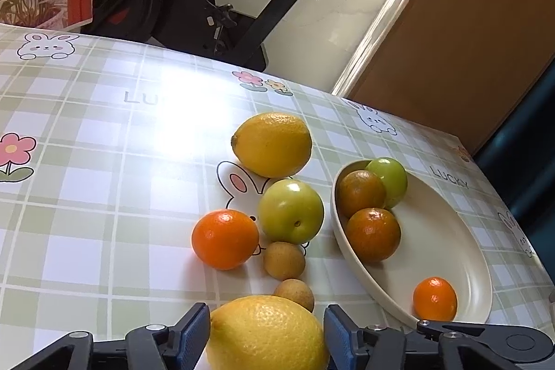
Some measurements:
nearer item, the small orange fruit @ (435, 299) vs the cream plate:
the small orange fruit
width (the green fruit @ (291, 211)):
1.8 inches
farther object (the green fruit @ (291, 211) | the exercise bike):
the exercise bike
